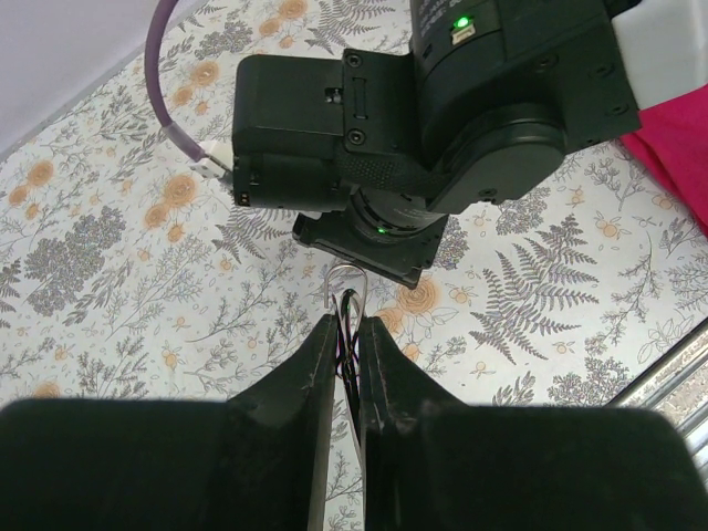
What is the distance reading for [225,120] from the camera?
1.760ft

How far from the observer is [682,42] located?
0.12m

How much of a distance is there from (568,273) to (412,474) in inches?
16.47

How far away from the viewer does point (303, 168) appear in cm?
18.7

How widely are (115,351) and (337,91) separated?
16.71 inches

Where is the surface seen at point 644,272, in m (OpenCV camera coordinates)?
(0.264, 0.001, 0.390)

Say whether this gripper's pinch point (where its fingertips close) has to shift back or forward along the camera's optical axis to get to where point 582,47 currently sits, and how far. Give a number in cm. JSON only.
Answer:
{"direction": "back", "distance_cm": 2.6}

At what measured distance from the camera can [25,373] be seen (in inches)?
19.15

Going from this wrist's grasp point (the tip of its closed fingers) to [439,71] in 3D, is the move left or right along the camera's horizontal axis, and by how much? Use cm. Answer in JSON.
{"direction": "right", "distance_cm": 3.3}

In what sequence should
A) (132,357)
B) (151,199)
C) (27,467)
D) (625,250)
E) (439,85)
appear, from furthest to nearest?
(151,199)
(132,357)
(625,250)
(439,85)
(27,467)

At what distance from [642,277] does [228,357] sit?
1.334ft

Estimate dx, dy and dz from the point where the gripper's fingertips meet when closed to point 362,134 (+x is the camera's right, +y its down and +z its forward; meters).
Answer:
(0.006, -0.074, 0.023)

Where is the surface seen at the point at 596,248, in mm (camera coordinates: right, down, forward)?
(227, -22, 405)

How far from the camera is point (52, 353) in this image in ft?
1.60

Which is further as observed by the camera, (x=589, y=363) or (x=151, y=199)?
(x=151, y=199)

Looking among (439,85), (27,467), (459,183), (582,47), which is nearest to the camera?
(27,467)

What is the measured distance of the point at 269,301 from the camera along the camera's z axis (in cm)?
45.4

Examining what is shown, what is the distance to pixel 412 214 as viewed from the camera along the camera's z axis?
0.23 meters

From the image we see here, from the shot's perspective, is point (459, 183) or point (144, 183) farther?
point (144, 183)

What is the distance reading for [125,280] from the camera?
496 millimetres

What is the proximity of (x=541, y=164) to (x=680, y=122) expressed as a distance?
365 mm

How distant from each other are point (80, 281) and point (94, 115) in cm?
24.0

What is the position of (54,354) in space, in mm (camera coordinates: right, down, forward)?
(-345, 95, 486)

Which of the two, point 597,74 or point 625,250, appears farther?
point 625,250

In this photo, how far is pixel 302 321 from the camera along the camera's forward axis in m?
0.44

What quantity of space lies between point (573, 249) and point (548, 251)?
2.3 cm

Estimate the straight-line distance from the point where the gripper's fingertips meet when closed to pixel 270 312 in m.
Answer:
0.31
